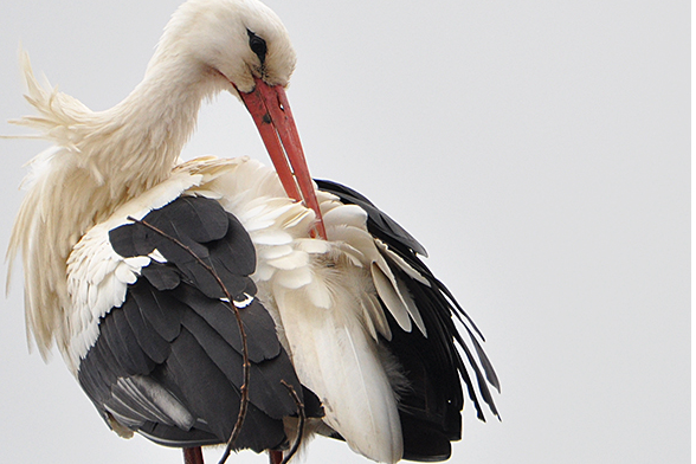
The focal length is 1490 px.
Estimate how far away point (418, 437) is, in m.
1.428
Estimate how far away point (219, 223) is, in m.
1.408
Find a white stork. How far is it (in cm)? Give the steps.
Pixel: (240, 237)
Edge pixels: (23, 66), (439, 459)
Size in pixels = √((439 − 23)² + (459 − 66)²) = 572 px
True size ≈ 54.5 cm
Depth = focal length × true size / size in pixels = 1490 × 54.5 / 572 = 142.0 cm
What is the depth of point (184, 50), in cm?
154.3
